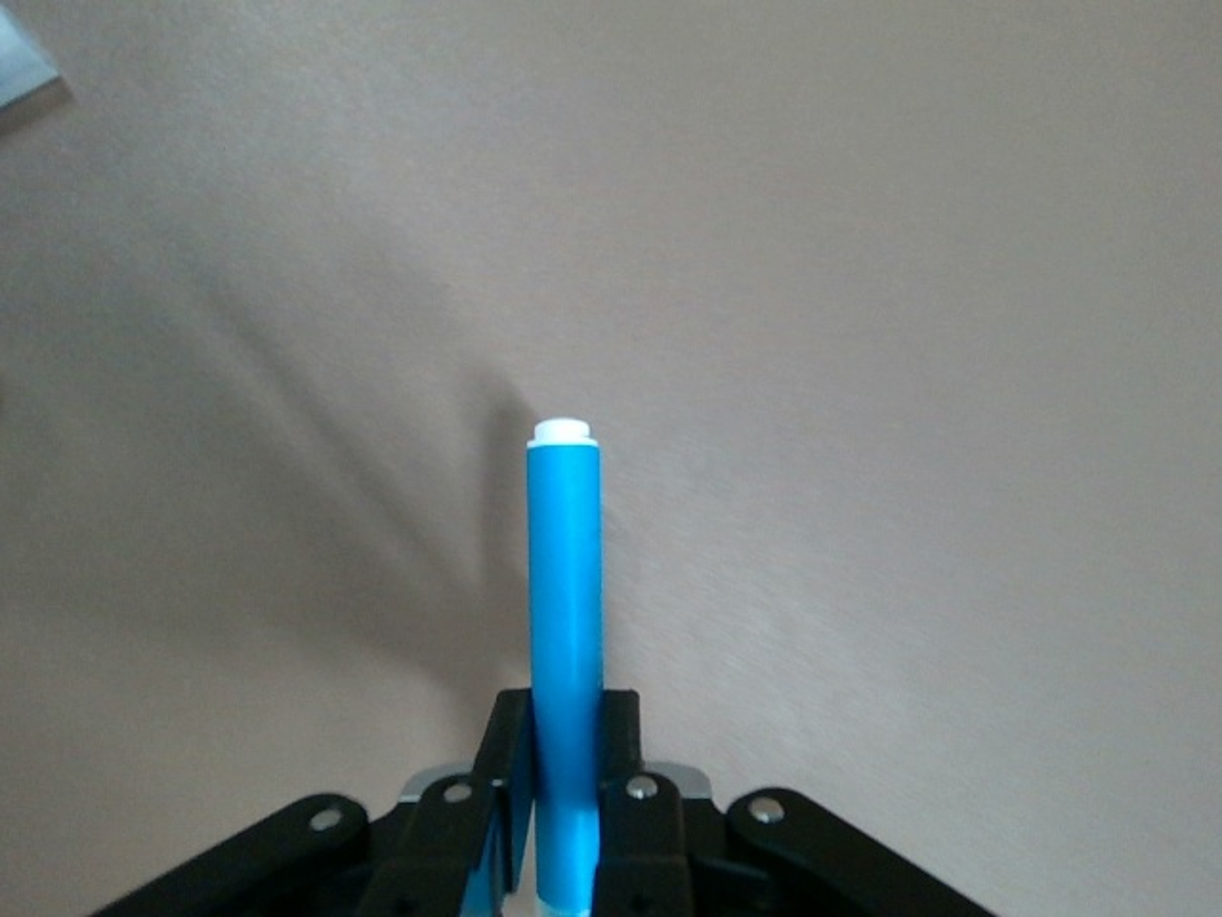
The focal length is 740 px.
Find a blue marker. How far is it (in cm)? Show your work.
Position in the image: (562, 453)
Edges: (533, 668), (602, 667)
Span in pixels = sqrt((602 - 533)^2 + (668 - 667)^2) = 69 px
Real span: about 1.4 cm
Distance = focal length * real span / span in pixels = 740 * 1.4 / 69 = 15.0 cm
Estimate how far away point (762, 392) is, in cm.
19.8
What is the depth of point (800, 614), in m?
0.20
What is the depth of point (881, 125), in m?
0.20
